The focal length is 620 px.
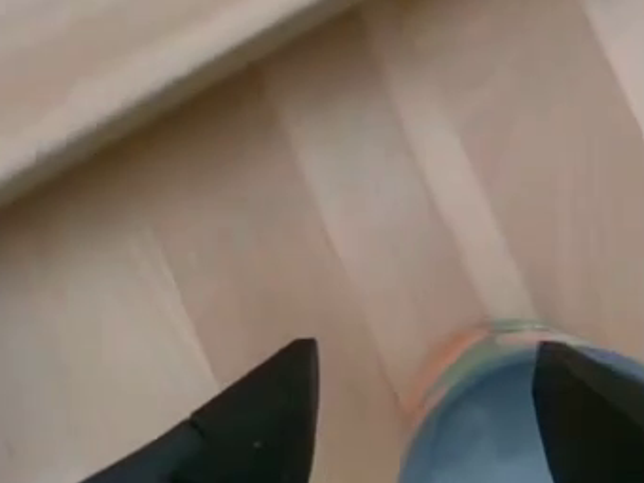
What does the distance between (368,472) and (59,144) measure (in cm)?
11.8

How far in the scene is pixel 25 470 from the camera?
0.192m

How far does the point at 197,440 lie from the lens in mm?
67

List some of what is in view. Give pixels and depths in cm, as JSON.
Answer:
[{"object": "small orange-labelled can", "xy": [521, 474], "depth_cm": 16.4}]

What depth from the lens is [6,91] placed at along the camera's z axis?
0.484 ft

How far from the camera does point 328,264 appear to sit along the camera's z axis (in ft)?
0.588

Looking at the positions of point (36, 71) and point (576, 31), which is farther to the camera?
point (576, 31)

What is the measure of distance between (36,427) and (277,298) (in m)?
0.084

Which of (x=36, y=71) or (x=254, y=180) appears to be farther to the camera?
(x=254, y=180)

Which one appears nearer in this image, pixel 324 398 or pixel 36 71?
pixel 36 71

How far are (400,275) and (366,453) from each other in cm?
5.2

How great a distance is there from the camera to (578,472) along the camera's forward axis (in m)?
0.081

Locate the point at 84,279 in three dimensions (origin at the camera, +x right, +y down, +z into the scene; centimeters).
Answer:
(-7.1, 1.2, 19.1)

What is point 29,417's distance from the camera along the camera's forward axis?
0.630ft

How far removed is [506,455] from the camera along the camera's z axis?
0.539 feet

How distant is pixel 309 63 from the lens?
182 mm

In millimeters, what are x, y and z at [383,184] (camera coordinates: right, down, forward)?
(18, -16, 178)

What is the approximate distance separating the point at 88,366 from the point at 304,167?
8.8 cm
